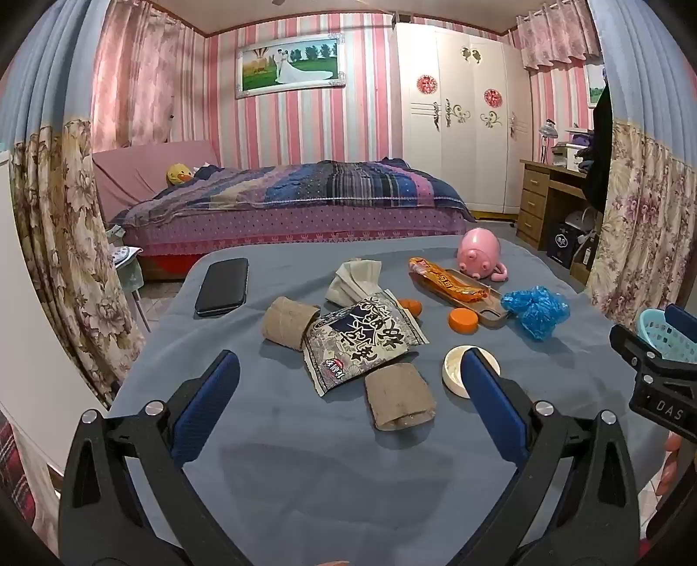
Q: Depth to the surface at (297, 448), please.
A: 0.189 m
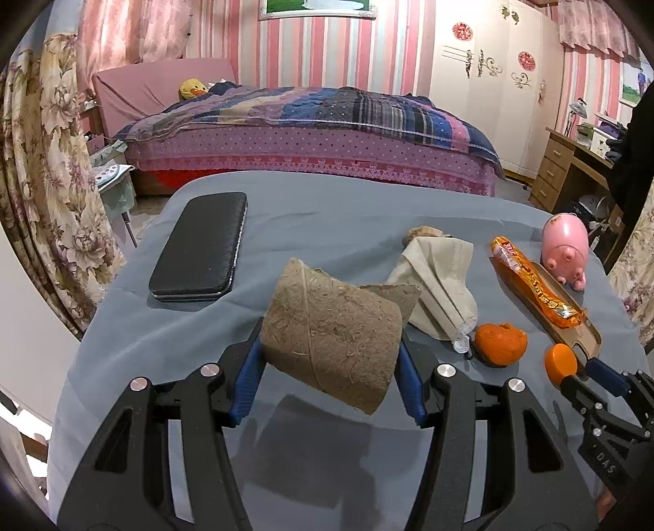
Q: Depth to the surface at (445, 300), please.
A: 0.165 m
